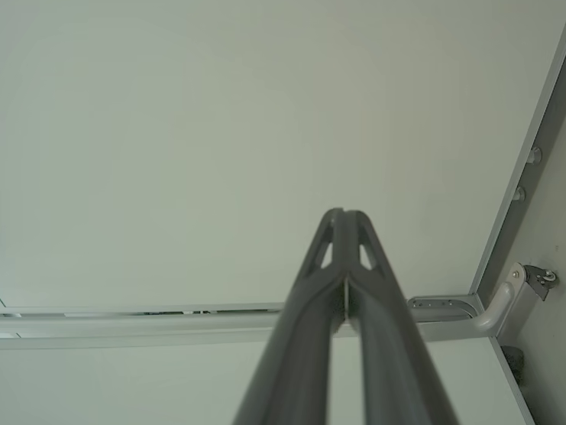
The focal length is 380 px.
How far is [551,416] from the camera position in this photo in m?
0.651

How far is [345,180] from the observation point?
680 millimetres

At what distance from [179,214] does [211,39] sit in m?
0.327

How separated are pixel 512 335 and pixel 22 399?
963 mm

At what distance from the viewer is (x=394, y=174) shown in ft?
2.190

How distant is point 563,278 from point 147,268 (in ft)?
2.651

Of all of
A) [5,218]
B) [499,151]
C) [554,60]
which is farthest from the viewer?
[5,218]

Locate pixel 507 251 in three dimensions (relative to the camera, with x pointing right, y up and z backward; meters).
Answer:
(0.513, -0.092, -0.797)

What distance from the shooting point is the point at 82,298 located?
2.909ft

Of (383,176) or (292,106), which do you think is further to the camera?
(383,176)

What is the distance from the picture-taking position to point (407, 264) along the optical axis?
800 millimetres

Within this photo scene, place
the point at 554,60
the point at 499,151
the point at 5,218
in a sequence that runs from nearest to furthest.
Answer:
the point at 554,60 < the point at 499,151 < the point at 5,218

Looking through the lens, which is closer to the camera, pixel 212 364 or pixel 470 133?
pixel 470 133

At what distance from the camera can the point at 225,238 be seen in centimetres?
76.6

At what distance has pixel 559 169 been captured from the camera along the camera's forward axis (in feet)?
2.006

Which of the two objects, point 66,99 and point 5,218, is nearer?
point 66,99

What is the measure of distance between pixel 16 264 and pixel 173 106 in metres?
0.500

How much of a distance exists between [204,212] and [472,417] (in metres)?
0.608

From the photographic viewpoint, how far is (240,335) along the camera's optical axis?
2.623ft

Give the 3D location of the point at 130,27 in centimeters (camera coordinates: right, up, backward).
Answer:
(-21.6, 26.5, -54.3)

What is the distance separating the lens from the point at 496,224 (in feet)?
2.375

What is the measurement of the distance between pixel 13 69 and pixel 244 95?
1.118 ft

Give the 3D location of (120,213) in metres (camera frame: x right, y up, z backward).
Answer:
(-0.298, -0.001, -0.736)
